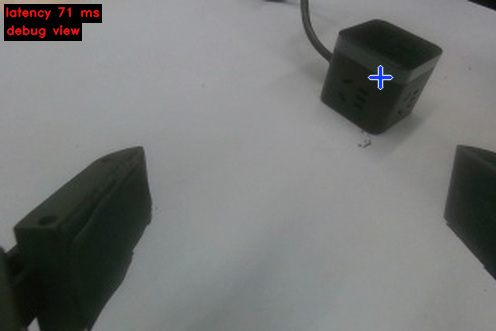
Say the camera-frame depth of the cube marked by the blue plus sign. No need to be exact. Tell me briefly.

Approximately 227 mm.

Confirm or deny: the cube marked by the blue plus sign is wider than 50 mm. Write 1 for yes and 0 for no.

1

